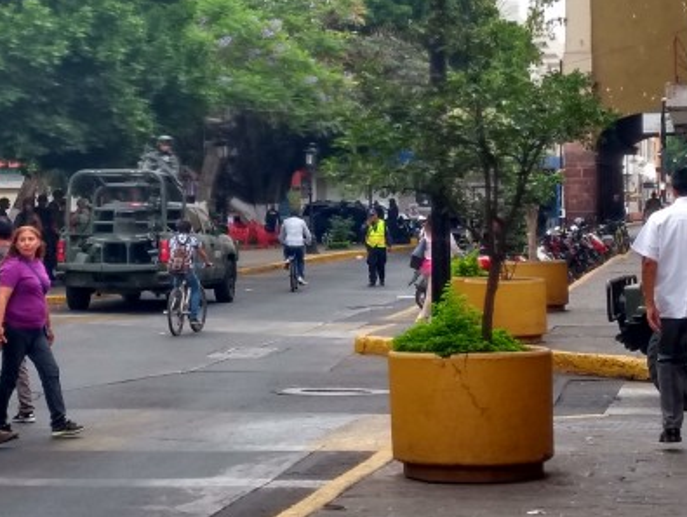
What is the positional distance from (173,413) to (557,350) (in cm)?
564

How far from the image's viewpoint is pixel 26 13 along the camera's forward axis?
36.6 metres

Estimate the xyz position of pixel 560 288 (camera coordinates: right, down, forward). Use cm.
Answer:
(309, 42, 2786)

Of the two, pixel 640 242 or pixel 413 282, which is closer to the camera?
pixel 640 242

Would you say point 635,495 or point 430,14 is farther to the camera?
point 430,14

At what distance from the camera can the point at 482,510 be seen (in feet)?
33.2

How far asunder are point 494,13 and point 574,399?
600cm

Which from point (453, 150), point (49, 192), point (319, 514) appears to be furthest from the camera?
point (49, 192)

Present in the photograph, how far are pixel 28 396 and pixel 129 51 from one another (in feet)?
76.2

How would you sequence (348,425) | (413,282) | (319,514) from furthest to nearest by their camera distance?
(413,282), (348,425), (319,514)

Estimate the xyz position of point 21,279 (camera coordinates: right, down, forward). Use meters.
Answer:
(-2.45, 0.16, 14.64)

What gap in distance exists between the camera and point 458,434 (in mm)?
10928

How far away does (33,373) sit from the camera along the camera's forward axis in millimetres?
20977

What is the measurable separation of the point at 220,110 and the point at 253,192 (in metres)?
8.85

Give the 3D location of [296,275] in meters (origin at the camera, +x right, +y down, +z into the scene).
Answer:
(-0.91, 0.34, 37.58)

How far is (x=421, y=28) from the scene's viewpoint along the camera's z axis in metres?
12.4

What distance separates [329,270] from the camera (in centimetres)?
4693

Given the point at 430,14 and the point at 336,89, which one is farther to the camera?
the point at 336,89

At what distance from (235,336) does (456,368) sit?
49.1 feet

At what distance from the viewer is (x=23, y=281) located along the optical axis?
577 inches

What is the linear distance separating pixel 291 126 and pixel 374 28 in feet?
32.0

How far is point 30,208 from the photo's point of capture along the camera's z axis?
1625 inches

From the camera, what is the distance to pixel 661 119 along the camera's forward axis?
4745cm
